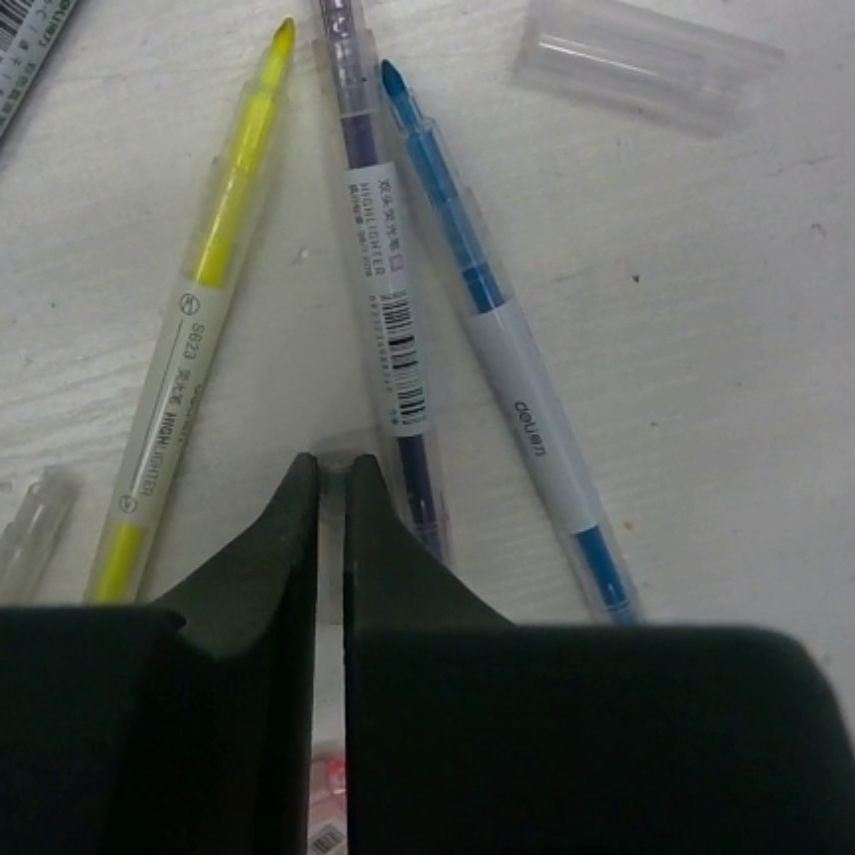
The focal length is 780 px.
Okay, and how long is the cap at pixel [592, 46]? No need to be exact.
~0.04 m.
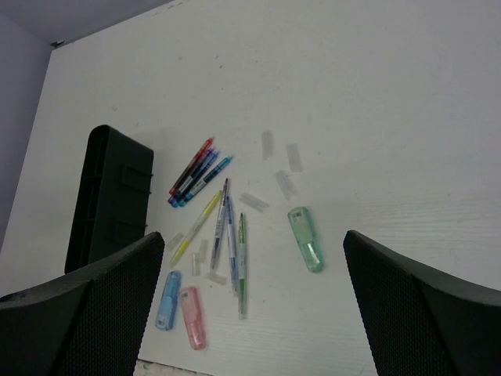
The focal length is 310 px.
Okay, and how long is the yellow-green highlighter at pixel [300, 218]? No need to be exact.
~0.09 m.
